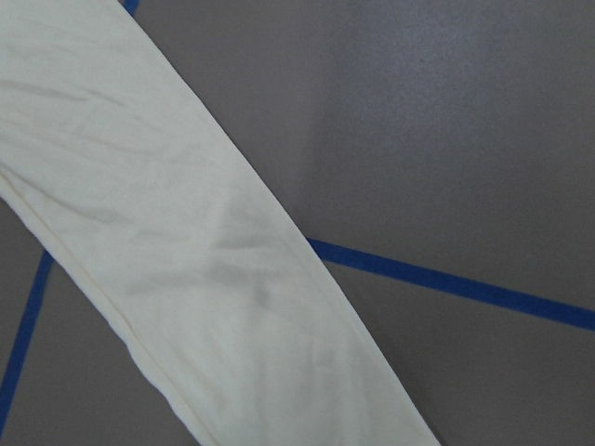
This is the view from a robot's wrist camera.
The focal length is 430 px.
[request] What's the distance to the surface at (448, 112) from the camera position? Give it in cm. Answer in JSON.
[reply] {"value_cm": 24.1}
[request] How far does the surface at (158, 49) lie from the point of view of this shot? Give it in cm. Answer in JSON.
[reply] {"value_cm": 26.3}
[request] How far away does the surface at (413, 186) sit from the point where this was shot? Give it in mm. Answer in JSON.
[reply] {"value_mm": 239}
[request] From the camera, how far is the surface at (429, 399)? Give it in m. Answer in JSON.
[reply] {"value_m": 0.225}
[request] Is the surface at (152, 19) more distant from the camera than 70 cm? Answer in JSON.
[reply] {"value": false}
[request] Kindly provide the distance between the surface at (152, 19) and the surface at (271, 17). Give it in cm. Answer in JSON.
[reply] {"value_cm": 7.5}
